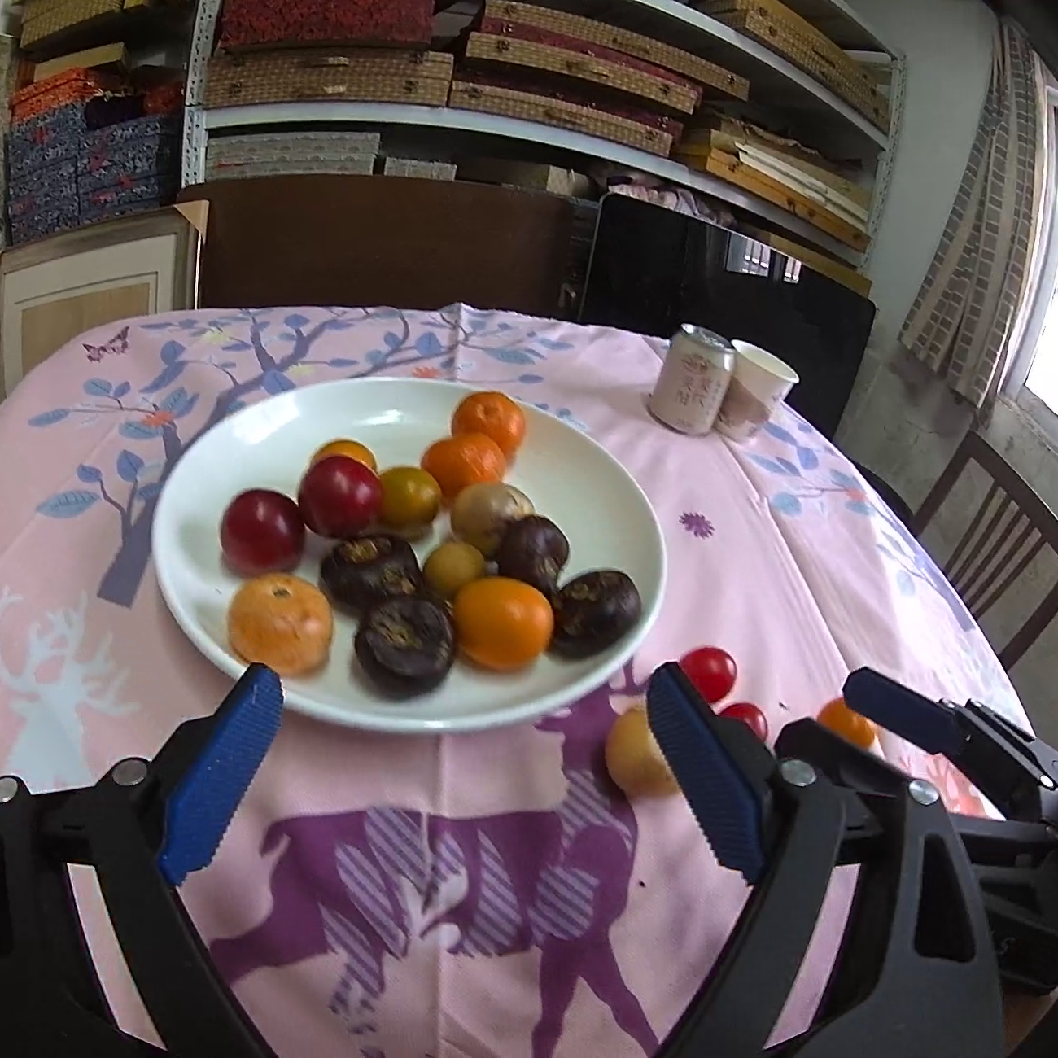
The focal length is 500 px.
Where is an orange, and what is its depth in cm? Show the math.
Position in the image: (500, 615)
Edges: (454, 624), (553, 624)
Size in pixels = 553 - 454 = 99 px
Actual size ≈ 3.9 cm
Distance from the camera = focal length · actual size / size in pixels = 500 · 3.9 / 99 = 19.7 cm
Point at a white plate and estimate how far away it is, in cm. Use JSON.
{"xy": [264, 446], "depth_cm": 28.1}
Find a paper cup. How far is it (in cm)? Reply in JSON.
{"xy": [762, 380], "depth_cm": 37.7}
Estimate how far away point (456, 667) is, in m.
0.204
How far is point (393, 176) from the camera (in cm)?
85.8
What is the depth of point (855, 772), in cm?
8.9
